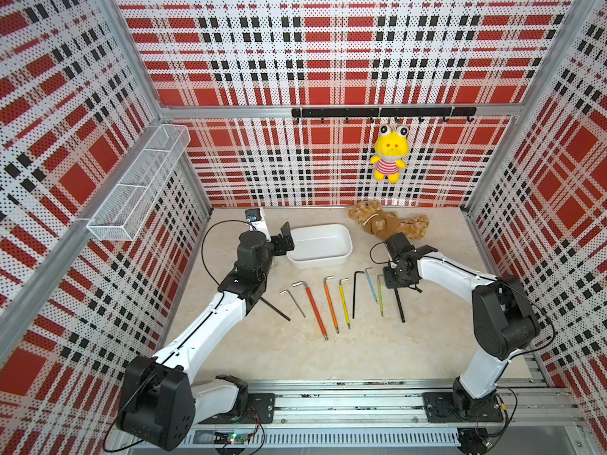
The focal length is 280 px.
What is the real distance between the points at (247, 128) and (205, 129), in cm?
14.8
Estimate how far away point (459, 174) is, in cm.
115.6
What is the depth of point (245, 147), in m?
1.053
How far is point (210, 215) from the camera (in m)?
1.254
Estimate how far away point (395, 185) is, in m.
1.219
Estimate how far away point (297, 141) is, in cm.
103.5
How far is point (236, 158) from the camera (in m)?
1.088
